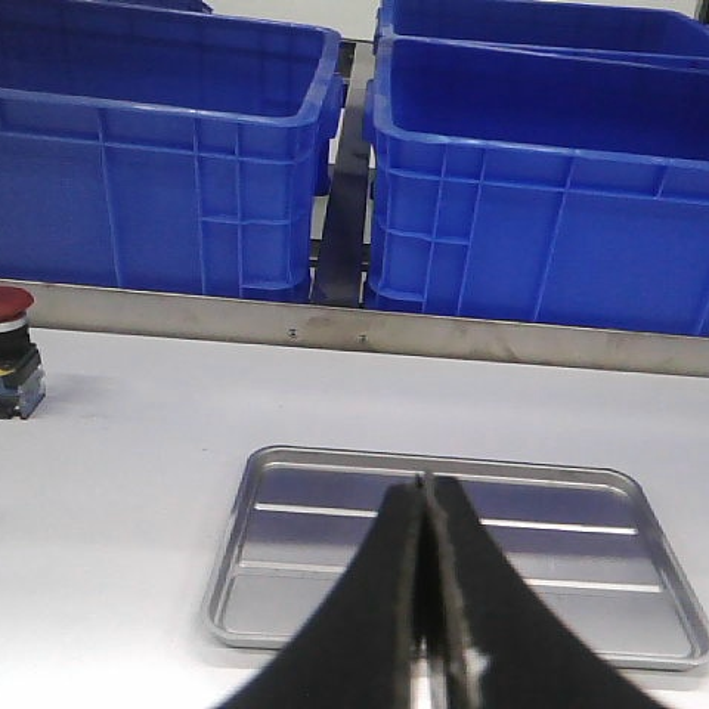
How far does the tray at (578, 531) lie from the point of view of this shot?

413mm from the camera.

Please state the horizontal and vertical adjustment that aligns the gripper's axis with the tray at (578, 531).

Go 90mm to the right and 177mm down.

